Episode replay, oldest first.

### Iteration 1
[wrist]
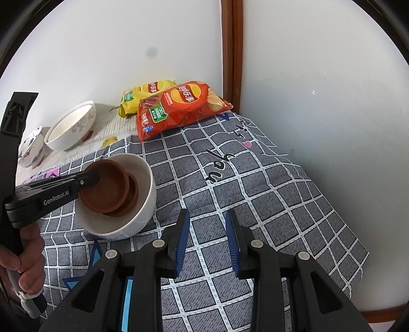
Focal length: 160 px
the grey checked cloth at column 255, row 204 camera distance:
20.5 cm
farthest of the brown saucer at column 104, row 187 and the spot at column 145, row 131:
the spot at column 145, row 131

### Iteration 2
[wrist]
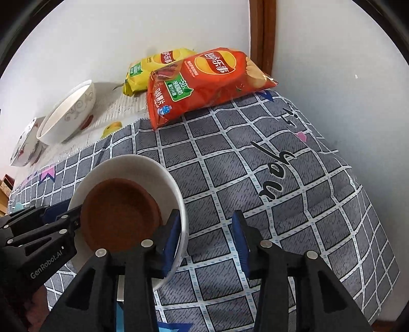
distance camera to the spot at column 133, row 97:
28.3 cm

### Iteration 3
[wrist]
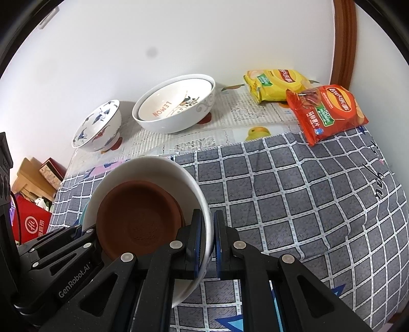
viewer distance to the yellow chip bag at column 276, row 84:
28.6 cm
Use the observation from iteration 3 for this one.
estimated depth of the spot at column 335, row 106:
20.7 cm
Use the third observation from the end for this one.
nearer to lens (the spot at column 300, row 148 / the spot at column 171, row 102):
the spot at column 171, row 102
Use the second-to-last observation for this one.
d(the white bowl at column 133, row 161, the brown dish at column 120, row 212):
4.6 cm
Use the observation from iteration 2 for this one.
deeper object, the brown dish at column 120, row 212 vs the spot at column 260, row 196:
the spot at column 260, row 196
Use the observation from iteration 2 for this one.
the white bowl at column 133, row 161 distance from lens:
12.6 cm
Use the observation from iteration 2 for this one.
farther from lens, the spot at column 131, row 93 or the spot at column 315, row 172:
the spot at column 131, row 93
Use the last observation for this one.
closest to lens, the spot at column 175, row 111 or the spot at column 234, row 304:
the spot at column 234, row 304
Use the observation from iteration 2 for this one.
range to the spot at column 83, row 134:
24.0 cm
